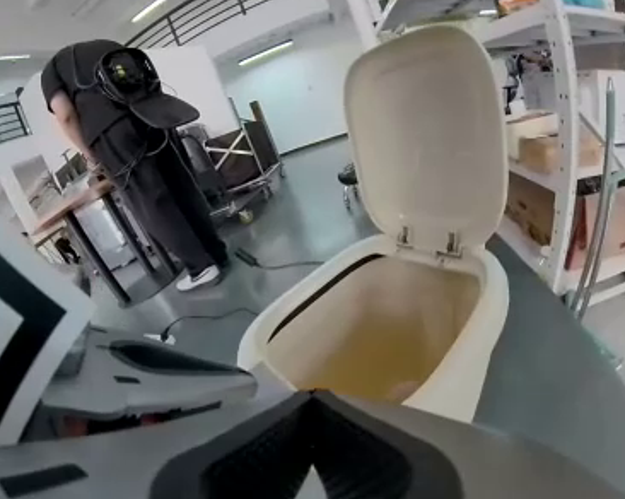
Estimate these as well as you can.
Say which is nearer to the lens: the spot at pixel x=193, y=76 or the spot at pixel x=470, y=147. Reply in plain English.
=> The nearer one is the spot at pixel x=470, y=147.
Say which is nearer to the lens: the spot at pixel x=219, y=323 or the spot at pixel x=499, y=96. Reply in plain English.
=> The nearer one is the spot at pixel x=499, y=96.
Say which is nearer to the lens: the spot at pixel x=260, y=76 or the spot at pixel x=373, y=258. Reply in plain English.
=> The nearer one is the spot at pixel x=373, y=258.
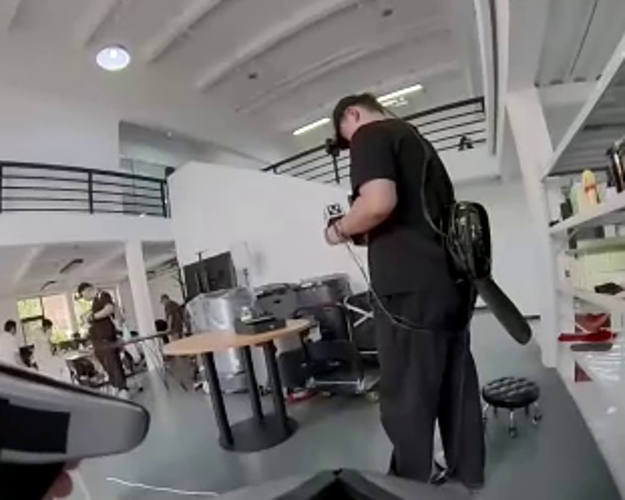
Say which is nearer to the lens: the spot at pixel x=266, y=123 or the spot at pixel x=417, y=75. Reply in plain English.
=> The nearer one is the spot at pixel x=417, y=75.
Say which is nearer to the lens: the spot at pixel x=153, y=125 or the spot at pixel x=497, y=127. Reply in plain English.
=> The nearer one is the spot at pixel x=497, y=127.
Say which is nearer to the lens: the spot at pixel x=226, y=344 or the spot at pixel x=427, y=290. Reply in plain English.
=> The nearer one is the spot at pixel x=427, y=290.
